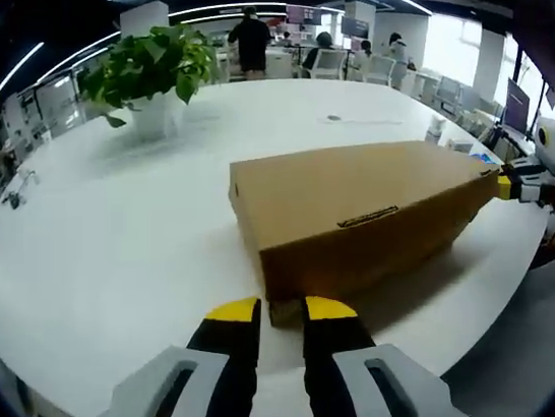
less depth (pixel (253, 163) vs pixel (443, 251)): pixel (253, 163)
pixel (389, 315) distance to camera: 19 centimeters
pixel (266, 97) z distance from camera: 70 centimeters
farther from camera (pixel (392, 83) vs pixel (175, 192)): pixel (392, 83)
